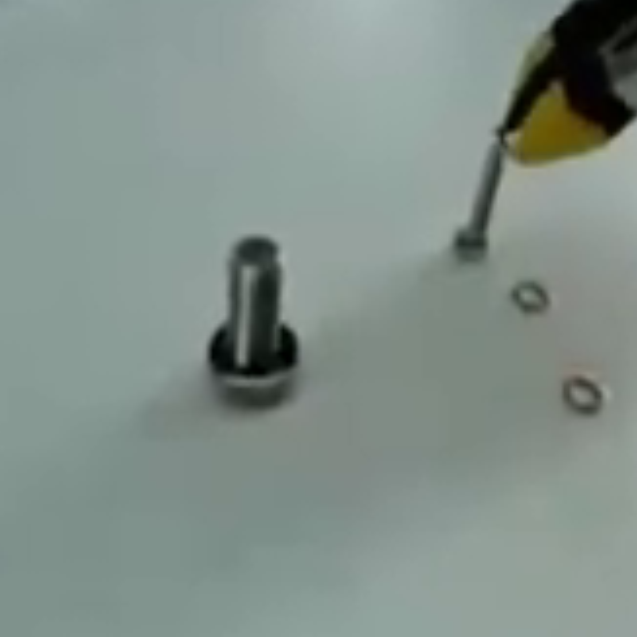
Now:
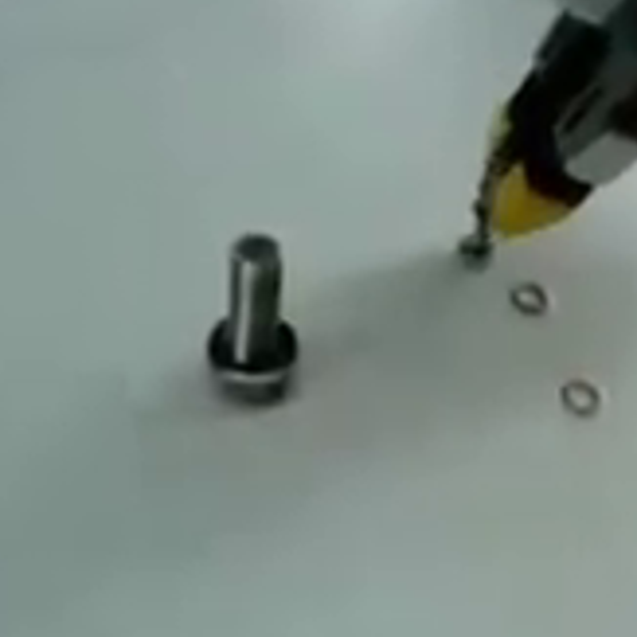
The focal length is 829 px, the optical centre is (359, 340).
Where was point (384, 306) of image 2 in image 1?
[385, 307]
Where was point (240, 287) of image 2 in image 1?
[240, 290]
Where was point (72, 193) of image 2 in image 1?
[69, 199]
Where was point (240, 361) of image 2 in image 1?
[241, 365]
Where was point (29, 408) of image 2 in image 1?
[28, 415]
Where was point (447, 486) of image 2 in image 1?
[447, 487]
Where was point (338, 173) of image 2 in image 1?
[335, 175]
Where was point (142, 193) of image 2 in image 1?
[140, 198]
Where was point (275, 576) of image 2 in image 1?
[276, 580]
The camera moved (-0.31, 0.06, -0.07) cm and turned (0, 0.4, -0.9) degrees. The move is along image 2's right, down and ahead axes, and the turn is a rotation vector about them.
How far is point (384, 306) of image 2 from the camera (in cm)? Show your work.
In image 1: (385, 307)
Lens distortion: small
Without the rotation = (385, 307) rotated by (0, -0.4, 0.9) degrees = (380, 307)
Shift in x = 380 - 384 = -4 px, too small to triangulate
Depth by eye ≈ 37.3 cm
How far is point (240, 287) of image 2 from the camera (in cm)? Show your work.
In image 1: (240, 290)
Lens distortion: small
Without the rotation = (240, 290) rotated by (0, -0.4, 0.9) degrees = (235, 288)
Shift in x = 235 - 240 = -5 px, too small to triangulate
Depth by eye ≈ 29.3 cm
